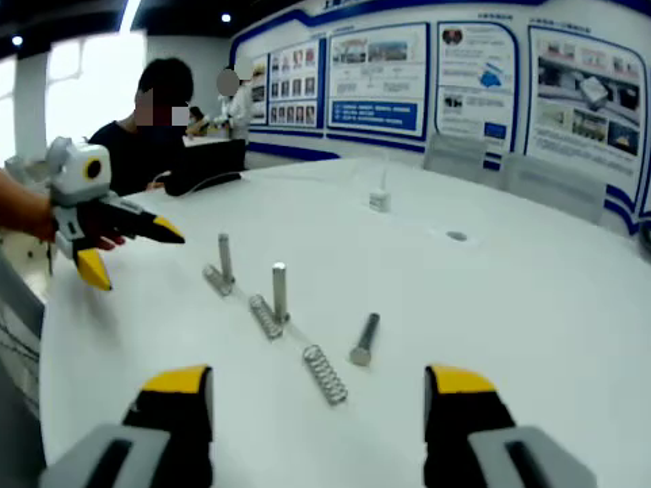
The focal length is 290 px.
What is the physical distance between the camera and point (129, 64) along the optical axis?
2724mm

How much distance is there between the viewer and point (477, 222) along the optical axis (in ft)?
1.774

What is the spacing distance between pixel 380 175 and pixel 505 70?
1.584 m

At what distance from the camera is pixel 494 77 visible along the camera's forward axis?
1529mm

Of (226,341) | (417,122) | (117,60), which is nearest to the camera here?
(226,341)

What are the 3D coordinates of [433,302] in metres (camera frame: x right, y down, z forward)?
(0.119, 0.064, 0.292)

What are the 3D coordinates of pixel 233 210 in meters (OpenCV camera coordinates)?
(-0.182, -0.066, 0.539)

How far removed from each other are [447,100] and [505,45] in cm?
69.2

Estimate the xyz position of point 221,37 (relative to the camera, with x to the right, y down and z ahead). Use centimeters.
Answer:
(-179.5, -357.3, 372.5)

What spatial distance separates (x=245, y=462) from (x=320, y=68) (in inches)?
131.57

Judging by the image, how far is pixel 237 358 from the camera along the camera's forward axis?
21.2 centimetres

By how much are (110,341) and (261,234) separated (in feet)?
0.928

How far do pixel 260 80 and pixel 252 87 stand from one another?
0.846 feet

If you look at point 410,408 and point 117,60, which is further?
point 117,60

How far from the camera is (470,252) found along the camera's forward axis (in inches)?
16.04

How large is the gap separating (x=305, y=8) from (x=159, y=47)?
92.96 inches

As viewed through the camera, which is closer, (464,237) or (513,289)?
(513,289)

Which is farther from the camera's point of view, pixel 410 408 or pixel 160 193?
pixel 160 193

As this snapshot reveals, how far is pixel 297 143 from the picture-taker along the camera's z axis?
339.5 cm

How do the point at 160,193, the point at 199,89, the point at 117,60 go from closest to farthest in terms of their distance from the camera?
the point at 160,193 → the point at 117,60 → the point at 199,89

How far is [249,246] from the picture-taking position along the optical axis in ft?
1.306

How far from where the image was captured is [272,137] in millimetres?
3755

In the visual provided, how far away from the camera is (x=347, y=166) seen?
1.016 meters
